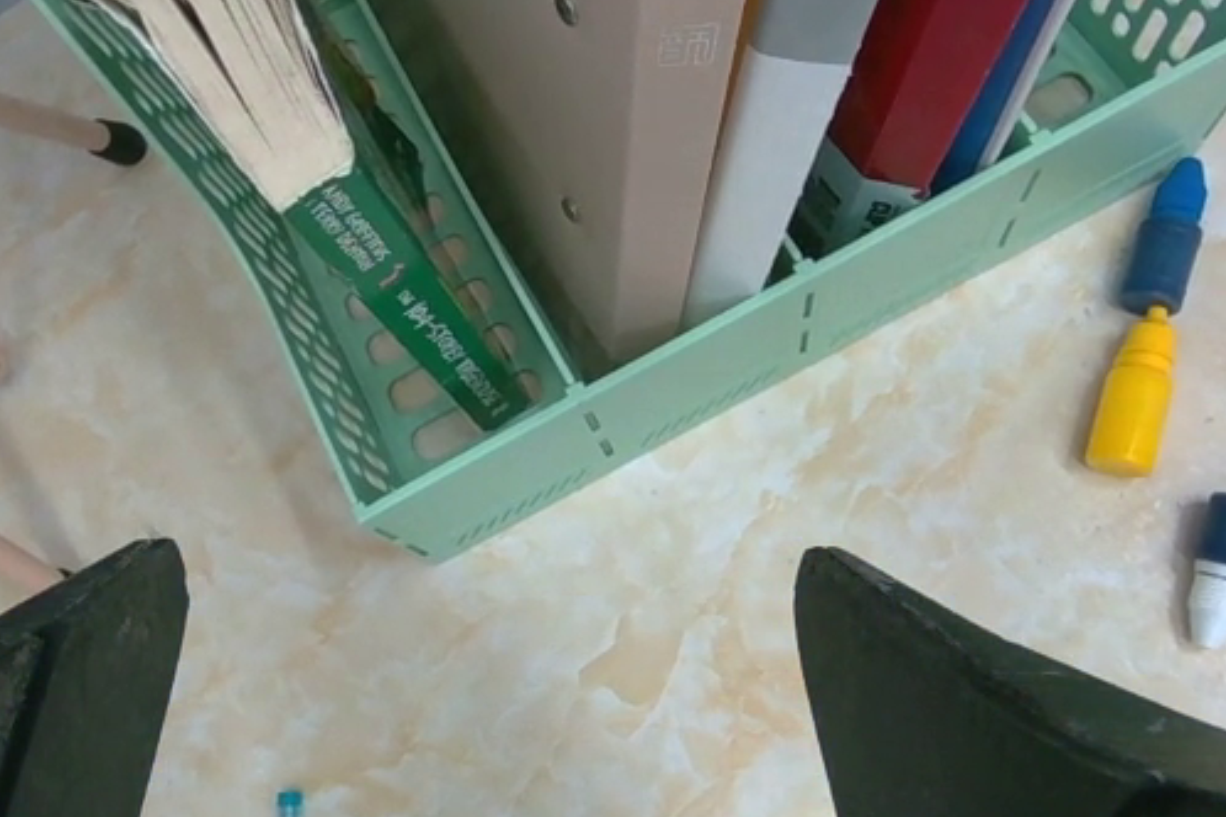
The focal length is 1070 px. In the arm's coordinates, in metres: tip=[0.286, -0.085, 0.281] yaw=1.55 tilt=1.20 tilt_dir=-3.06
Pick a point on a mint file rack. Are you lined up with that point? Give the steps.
Mint file rack: pixel (1182, 18)
Spot straight below the gripper: (669, 706)
Gap right in the image ≈ 0.190 m
Gap up in the image ≈ 0.217 m
Image right, in the arm's axes = (cos(yaw), sin(yaw)) = (cos(1.55), sin(1.55)) = (0.021, 1.000)
Image up, in the arm's axes = (-sin(yaw), cos(yaw)) = (-1.000, 0.021)
Move = gap right * image right + gap up * image up = 0.190 * (0.021, 1.000) + 0.217 * (-1.000, 0.021) = (-0.213, 0.195) m
Goal = tip + move = (0.286, -0.085) + (-0.213, 0.195) = (0.073, 0.110) m
Length of the move = sqrt((-0.213)^2 + 0.195^2) = 0.289 m
Lined up (within 0.02 m)? 0.289 >= 0.02, so no
